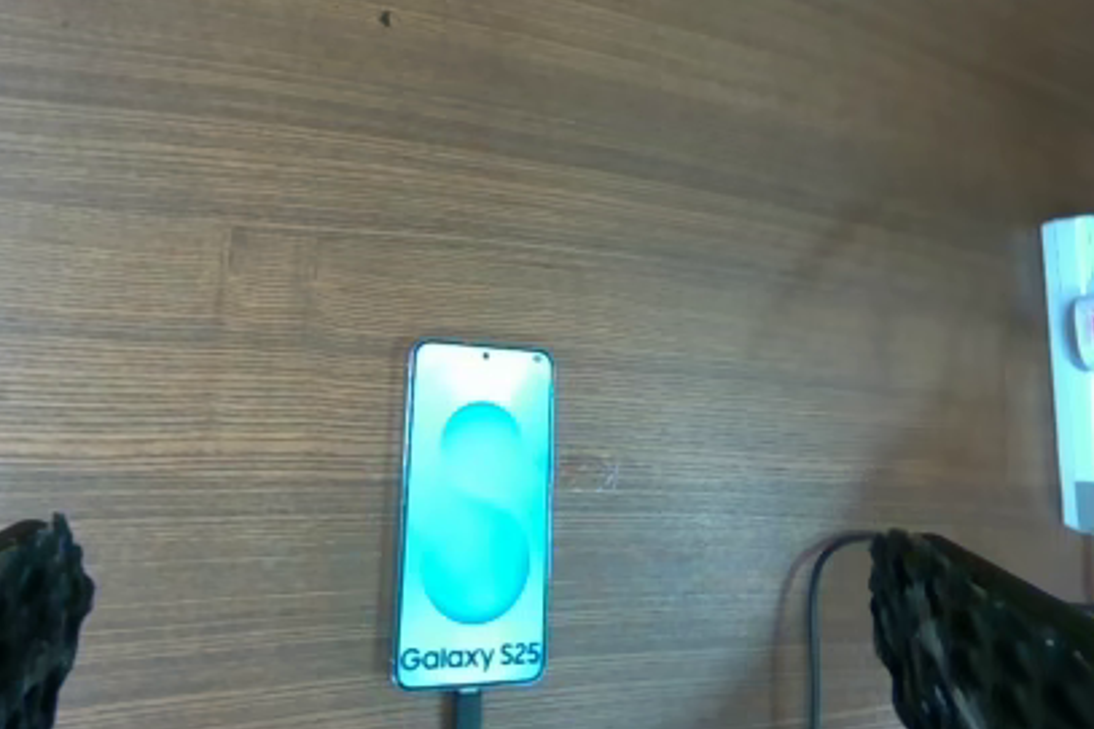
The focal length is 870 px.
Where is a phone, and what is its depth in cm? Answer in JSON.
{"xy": [479, 391], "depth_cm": 38.9}
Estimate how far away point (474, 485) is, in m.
0.38
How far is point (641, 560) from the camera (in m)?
0.42
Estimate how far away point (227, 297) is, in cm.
35.9
